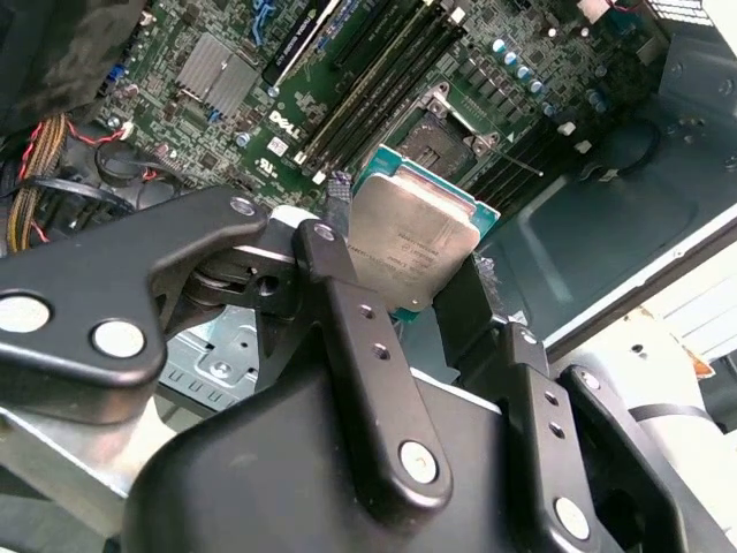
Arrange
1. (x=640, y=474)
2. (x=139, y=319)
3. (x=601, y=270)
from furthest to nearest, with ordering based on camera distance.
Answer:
(x=601, y=270) > (x=640, y=474) > (x=139, y=319)

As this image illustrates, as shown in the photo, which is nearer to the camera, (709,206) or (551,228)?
(709,206)

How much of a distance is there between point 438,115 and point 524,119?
6.6cm

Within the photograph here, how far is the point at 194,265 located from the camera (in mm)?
89

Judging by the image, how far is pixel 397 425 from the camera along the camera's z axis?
66 millimetres

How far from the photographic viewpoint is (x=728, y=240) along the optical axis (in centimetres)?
22.7

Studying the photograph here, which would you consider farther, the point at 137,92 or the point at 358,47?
the point at 137,92

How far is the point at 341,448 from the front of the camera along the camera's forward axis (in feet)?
0.220

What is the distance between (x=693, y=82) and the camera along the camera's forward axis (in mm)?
252

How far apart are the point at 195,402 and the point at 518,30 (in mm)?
392

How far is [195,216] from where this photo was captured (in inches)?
3.66

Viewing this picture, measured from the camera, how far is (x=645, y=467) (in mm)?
90

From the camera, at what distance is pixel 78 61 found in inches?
10.21

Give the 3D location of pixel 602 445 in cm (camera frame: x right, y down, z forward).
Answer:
(5.2, 3.7, 9.9)

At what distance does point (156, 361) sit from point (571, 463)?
2.73 inches

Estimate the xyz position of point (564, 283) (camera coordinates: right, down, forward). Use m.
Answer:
(0.129, 0.006, 0.296)

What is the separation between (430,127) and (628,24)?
0.146m

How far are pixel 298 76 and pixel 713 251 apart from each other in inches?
11.03

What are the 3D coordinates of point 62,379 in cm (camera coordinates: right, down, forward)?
(-3.7, 1.3, 5.5)

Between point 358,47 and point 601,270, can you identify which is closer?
point 601,270

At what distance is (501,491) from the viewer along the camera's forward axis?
7.4 cm

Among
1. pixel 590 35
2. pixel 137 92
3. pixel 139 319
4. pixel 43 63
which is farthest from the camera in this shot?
pixel 137 92

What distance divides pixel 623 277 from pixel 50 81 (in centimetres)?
33.2
